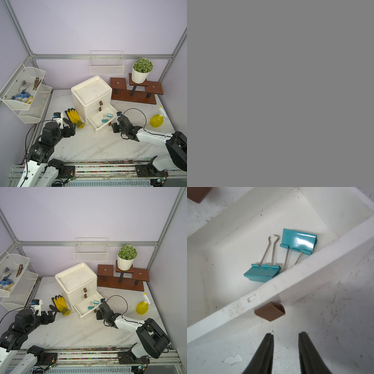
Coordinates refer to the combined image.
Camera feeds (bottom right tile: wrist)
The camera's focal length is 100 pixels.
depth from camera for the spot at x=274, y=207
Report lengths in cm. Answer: About 19.3 centimeters from the camera.
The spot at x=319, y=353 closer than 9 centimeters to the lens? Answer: no
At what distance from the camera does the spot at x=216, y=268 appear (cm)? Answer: Looks like 20.8 centimeters.
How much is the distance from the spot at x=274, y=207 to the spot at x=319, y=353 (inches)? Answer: Estimated: 9.0 inches.
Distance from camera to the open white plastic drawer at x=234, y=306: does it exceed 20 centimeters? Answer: no
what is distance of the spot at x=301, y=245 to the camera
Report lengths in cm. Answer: Looks like 15.3 centimeters.
